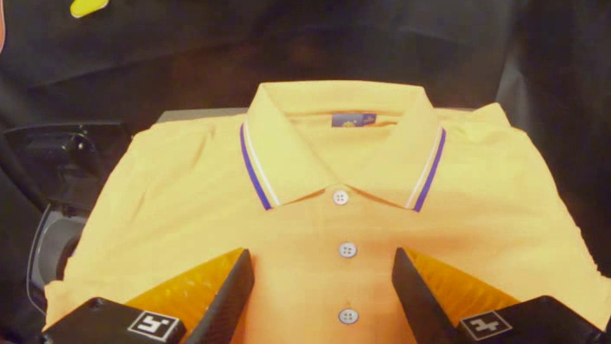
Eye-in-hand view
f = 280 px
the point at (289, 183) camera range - 18.0 cm
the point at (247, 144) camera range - 20.8 cm
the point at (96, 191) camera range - 36.5 cm
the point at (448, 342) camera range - 6.5 cm
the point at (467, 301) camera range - 8.6 cm
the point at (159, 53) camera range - 51.1 cm
